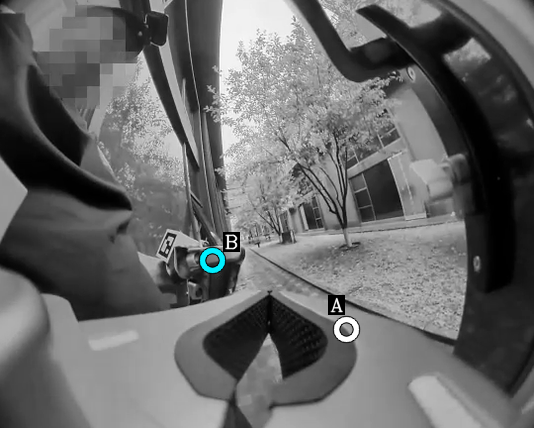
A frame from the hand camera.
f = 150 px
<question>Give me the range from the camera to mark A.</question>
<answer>From the lens, mark A is about 43 mm away.</answer>
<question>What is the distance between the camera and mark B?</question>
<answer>The range from the camera to mark B is 230 mm.</answer>
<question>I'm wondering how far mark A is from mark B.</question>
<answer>The actual distance between mark B and mark A is close to 225 mm.</answer>
